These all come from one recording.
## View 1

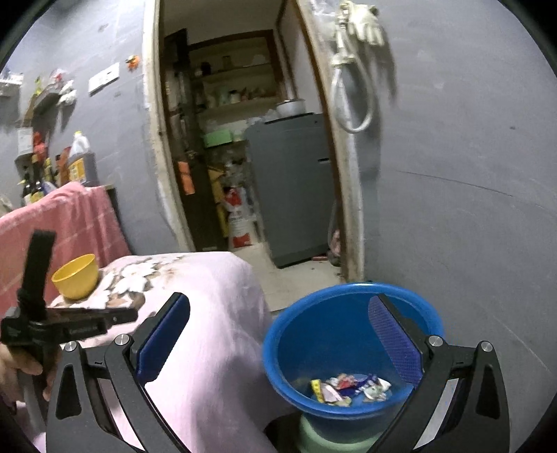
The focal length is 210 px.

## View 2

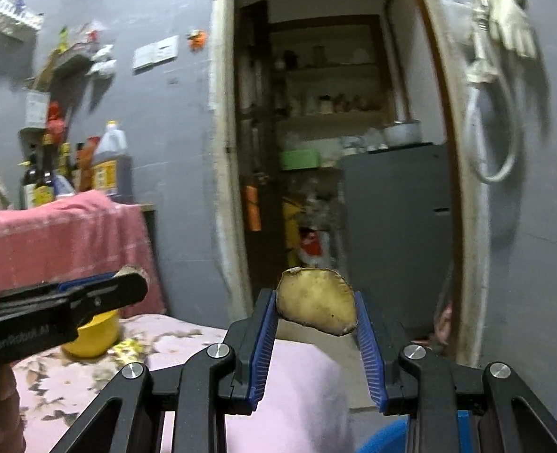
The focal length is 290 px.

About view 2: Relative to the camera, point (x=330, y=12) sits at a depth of 1.741 metres.
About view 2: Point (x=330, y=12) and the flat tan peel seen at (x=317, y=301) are 2.344 metres apart.
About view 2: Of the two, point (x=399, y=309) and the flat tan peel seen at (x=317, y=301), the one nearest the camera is the flat tan peel seen at (x=317, y=301).
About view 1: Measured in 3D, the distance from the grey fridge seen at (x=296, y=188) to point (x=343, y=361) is 0.910 metres.
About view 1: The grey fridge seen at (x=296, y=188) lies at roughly 1.149 metres from the camera.
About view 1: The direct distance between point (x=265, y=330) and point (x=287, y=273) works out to 0.894 metres.
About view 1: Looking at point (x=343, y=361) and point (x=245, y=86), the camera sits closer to point (x=343, y=361).
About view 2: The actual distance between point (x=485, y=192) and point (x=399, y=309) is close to 0.638 metres.
